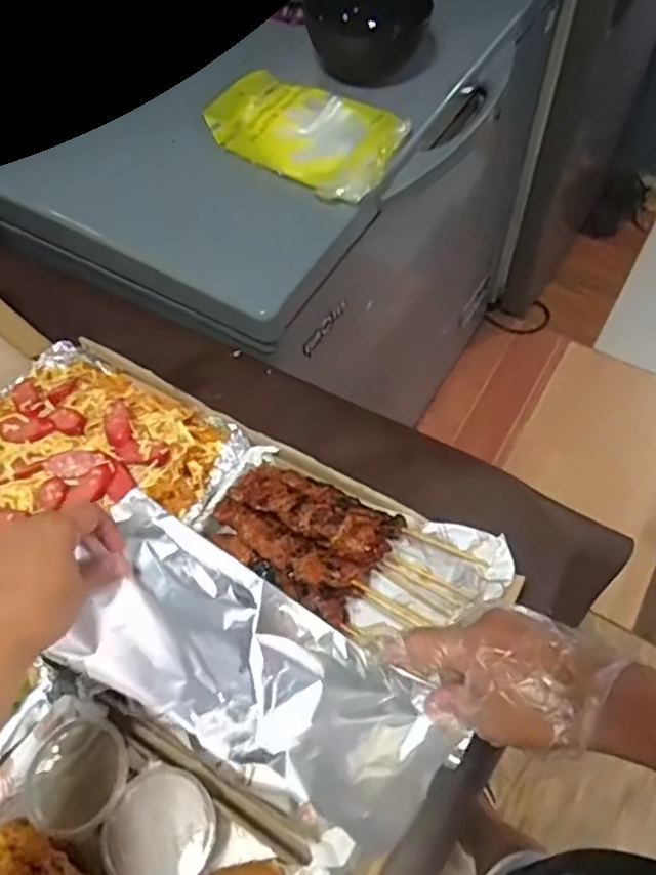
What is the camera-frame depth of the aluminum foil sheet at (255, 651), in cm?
44.0
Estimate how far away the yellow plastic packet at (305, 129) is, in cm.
71.1
